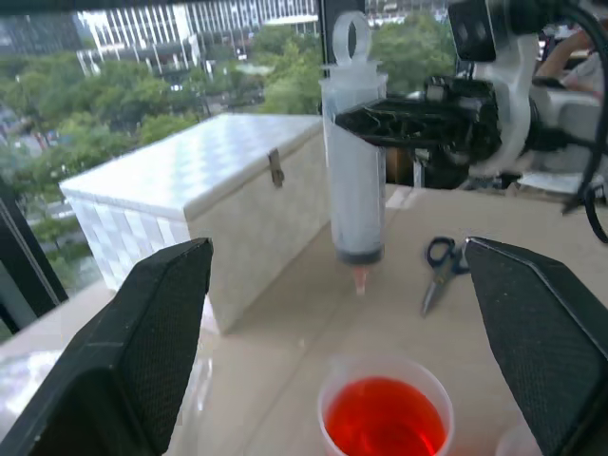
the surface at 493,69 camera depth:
25.0 centimetres
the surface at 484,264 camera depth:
9.2 centimetres
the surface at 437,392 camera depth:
27.7 centimetres
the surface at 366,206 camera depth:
30.9 centimetres
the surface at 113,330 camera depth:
6.0 centimetres
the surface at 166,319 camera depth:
7.0 centimetres
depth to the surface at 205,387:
38.2 centimetres
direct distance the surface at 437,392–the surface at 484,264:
22.4 centimetres
